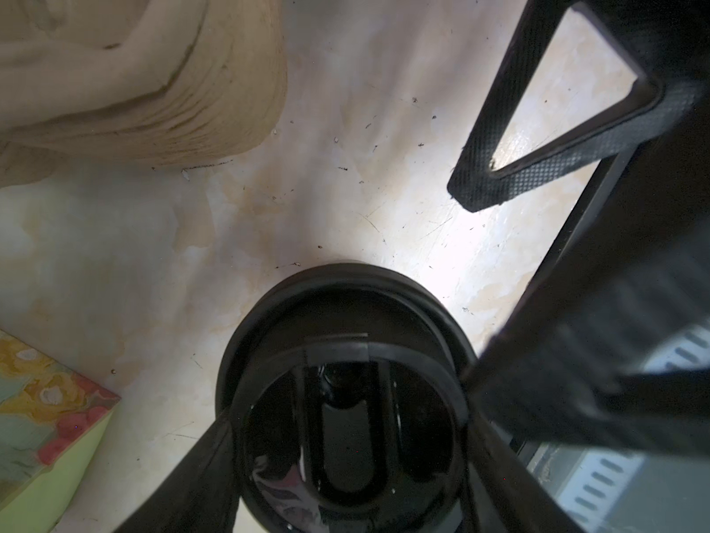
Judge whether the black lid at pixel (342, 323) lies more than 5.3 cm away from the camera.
yes

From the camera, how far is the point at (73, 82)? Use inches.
approximately 2.6 in

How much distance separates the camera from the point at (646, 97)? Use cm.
approximately 9.4 cm

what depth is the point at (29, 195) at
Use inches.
approximately 7.4 in

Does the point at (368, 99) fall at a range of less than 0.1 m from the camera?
no

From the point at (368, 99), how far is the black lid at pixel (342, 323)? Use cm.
approximately 15.3 cm

